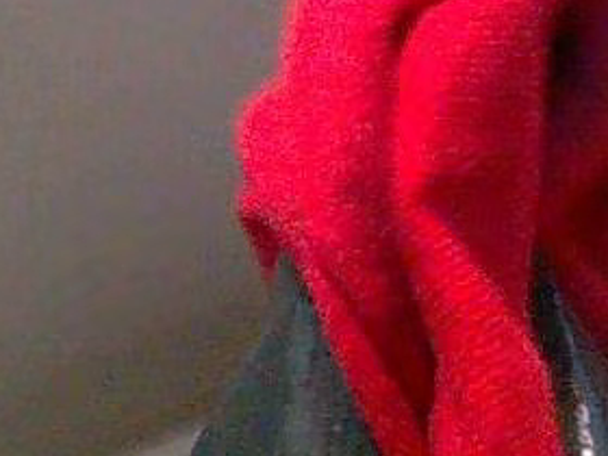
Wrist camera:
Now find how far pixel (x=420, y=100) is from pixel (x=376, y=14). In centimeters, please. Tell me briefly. I get 1.0 cm.
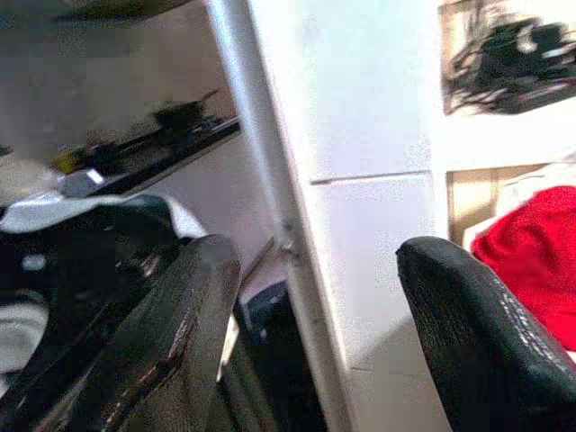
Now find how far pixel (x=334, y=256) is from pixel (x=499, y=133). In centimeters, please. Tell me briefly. I get 30.9 cm.
